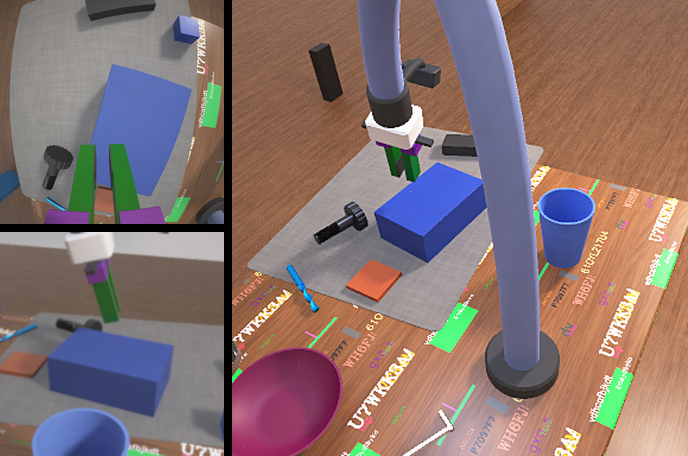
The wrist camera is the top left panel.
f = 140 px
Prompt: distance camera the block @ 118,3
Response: About 184 millimetres.

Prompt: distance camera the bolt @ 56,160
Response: About 190 millimetres.

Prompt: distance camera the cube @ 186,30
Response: About 169 millimetres.

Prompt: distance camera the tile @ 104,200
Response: About 233 millimetres.

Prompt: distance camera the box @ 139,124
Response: About 165 millimetres.

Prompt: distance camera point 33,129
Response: About 240 millimetres.

